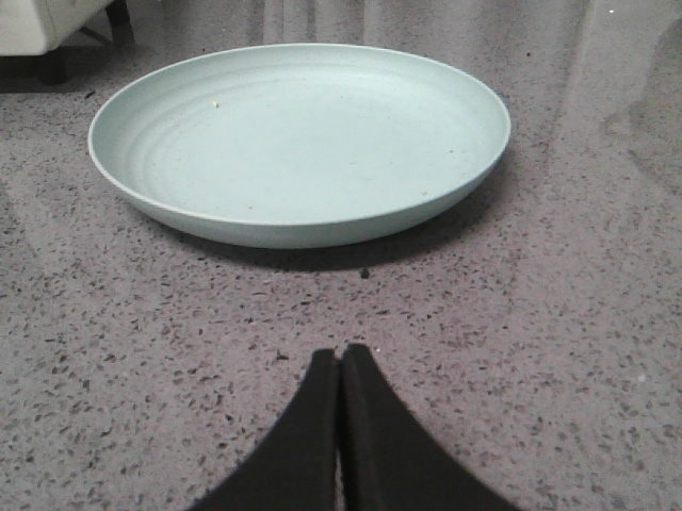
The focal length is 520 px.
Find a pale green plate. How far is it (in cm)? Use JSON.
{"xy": [297, 137], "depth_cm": 28.6}
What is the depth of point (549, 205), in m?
0.24
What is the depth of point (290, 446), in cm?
7.6
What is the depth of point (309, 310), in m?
0.19
